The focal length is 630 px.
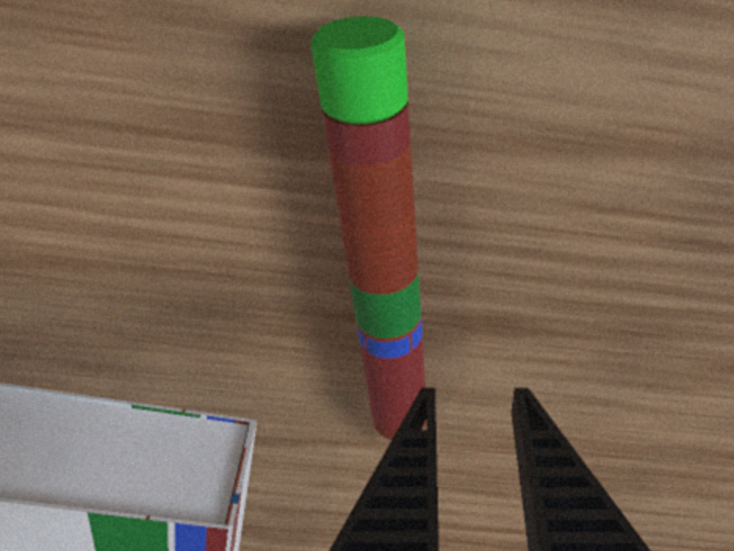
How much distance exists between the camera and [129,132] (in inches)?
5.37

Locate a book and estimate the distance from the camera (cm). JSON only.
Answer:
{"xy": [39, 523], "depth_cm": 18.5}

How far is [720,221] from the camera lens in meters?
0.141

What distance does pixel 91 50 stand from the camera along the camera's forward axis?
124mm

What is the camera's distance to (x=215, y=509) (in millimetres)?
188

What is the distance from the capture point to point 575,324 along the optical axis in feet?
0.551

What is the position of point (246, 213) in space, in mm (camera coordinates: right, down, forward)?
(-28, -15, 149)

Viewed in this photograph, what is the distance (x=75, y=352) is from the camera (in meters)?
0.190

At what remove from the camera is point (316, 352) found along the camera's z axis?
18.3cm

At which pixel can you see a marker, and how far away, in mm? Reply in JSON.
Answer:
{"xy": [374, 202], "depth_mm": 124}

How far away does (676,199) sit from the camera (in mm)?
138

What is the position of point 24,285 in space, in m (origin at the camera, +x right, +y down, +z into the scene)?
(-0.089, 0.002, 0.171)
